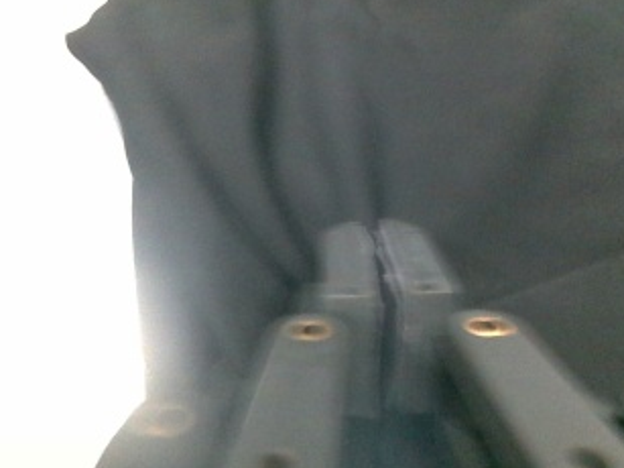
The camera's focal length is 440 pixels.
distance from camera to the spot at pixel (295,357) (centimeters)	6.5
depth to the spot at pixel (309,387) (centimeters)	5.8
est. distance the spot at pixel (474,194) to the spot at pixel (309,387) (centimeters)	12.5
the spot at pixel (322,359) depth (centimeters)	6.4
distance from camera to the spot at pixel (474,194) (centimeters)	16.1
the spot at pixel (419,357)-the spot at pixel (464,169) closer to camera	spot at pixel (419,357)
range to the spot at pixel (27,414) (centimeters)	13.8
